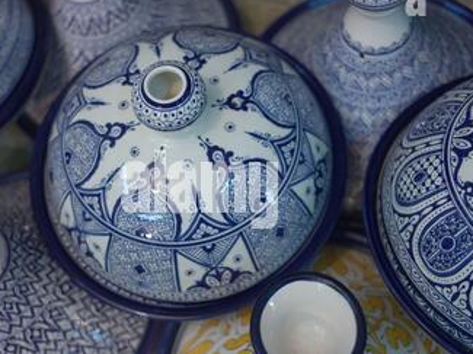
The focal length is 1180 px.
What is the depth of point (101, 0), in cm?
108.5
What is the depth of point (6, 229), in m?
1.063
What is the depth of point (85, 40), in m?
1.100
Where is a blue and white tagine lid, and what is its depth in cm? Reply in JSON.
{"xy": [188, 171], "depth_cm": 92.7}
